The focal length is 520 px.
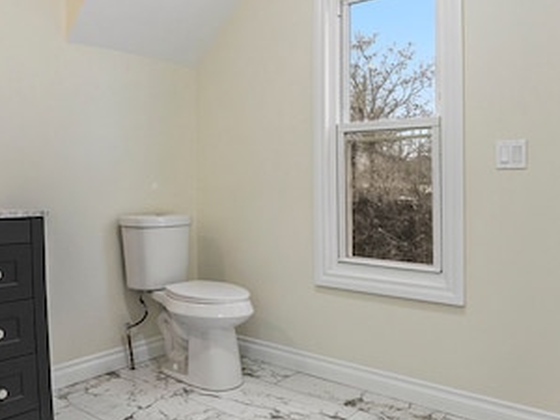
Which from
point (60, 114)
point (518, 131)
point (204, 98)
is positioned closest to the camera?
point (518, 131)

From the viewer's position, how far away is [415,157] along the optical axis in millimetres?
2495

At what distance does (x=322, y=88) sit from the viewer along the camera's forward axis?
266 centimetres

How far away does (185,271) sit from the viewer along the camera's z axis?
291 cm

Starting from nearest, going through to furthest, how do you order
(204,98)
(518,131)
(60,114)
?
(518,131) < (60,114) < (204,98)

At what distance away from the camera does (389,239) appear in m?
2.59

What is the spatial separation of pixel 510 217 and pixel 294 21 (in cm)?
147

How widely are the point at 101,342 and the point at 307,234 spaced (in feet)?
4.04

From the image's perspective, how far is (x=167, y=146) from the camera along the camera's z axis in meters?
3.06

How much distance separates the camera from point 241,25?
2960mm

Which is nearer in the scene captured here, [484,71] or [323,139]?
[484,71]

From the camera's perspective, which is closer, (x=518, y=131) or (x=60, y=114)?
(x=518, y=131)

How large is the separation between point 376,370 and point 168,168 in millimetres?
1604

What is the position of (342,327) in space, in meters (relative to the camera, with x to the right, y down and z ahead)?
(0.31, 0.59, 2.66)

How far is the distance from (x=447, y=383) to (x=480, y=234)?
675 millimetres

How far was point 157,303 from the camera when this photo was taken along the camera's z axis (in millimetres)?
2974

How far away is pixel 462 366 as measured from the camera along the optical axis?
90.9 inches

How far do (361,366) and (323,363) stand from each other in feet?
0.69

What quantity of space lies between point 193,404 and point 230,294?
522 mm

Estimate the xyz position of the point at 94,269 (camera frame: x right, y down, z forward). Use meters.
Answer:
(-0.99, 0.31, 2.69)

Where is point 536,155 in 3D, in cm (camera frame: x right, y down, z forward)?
(100, -22, 209)

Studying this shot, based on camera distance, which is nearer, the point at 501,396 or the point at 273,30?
the point at 501,396

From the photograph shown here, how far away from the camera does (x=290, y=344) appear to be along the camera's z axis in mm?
2854
